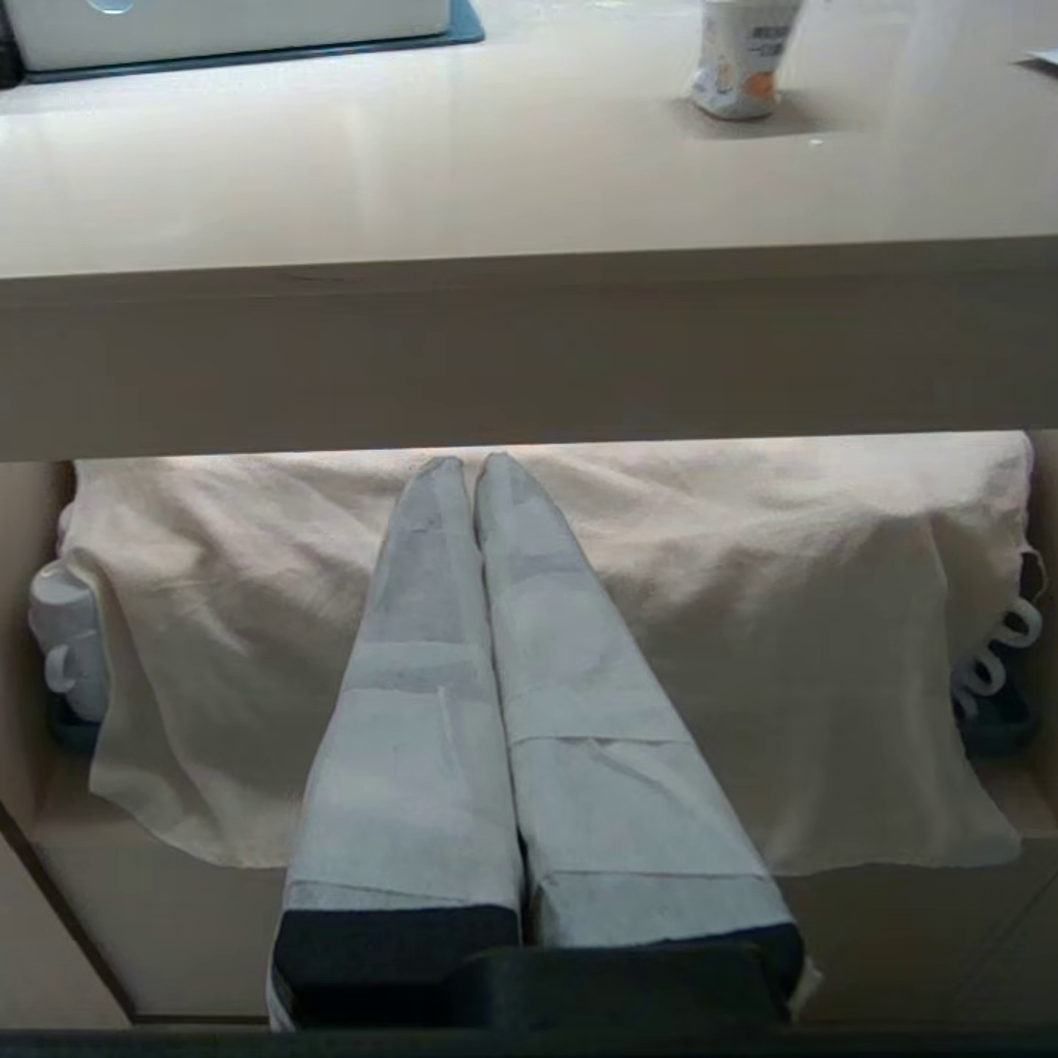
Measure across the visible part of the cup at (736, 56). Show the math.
Real size ≈ 4.0 cm
Edges: (698, 51), (780, 63)
Size in pixels = √((780 − 698)² + (63 − 51)²) = 83 px
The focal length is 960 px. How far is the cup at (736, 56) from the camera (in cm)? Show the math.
Depth = focal length × real size / size in pixels = 960 × 4.0 / 83 = 46.3 cm
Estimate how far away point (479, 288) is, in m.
0.406
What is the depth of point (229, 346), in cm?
43.2
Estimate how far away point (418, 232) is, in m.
0.416
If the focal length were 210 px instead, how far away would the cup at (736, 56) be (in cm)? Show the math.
Depth = focal length × real size / size in pixels = 210 × 4.0 / 83 = 10.1 cm
